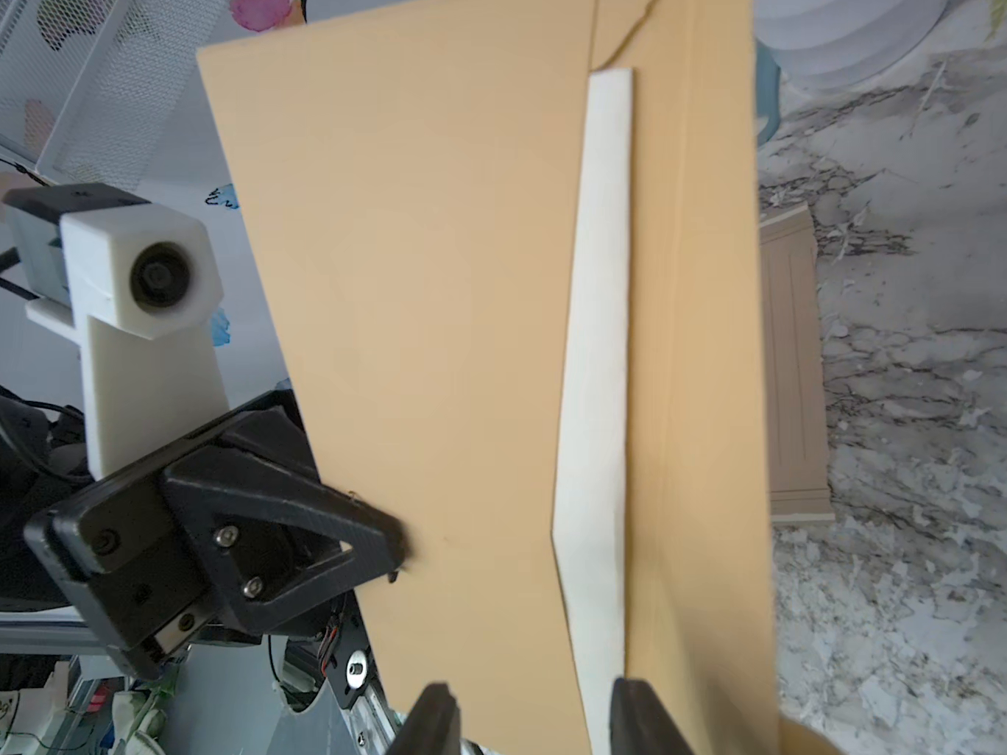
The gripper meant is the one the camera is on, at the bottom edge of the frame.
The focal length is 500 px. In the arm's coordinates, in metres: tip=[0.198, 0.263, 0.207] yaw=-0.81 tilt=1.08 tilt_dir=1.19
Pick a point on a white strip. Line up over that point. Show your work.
White strip: at (589, 496)
Where the gripper would land: (784, 708)
Gap right in the image: about 0.010 m (measured in the arm's xy plane; from this camera angle, the point appears left of the landing spot)
Gap up in the image: about 0.043 m
Image right, in the arm's axes = (cos(yaw), sin(yaw)) = (cos(-0.81), sin(-0.81)) = (0.689, -0.724)
Image up, in the arm's axes = (-sin(yaw), cos(yaw)) = (0.724, 0.689)
Move = gap right * image right + gap up * image up = 0.010 * (0.689, -0.724) + 0.043 * (0.724, 0.689) = (0.038, 0.022) m
Goal = tip + move = (0.198, 0.263) + (0.038, 0.022) = (0.236, 0.285) m
Distance to move = sqrt(0.038^2 + 0.022^2) = 0.044 m
Lined up before the move (within 0.02 m)? 0.044 >= 0.02, so no
